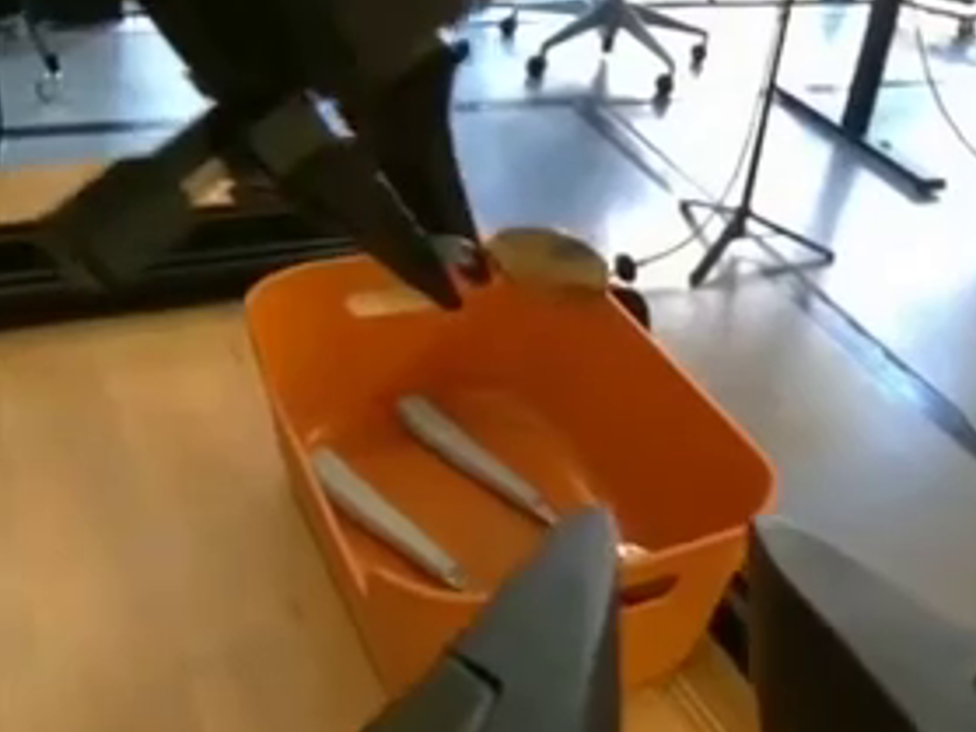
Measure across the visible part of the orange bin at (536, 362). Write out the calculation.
Actual size ≈ 17.2 cm
Opposite edges: (290, 475), (770, 468)
Apparent size = √((770 − 290)² + (475 − 468)²) = 480 px
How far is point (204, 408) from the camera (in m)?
0.506
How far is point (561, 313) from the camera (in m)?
0.499
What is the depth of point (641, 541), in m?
0.453
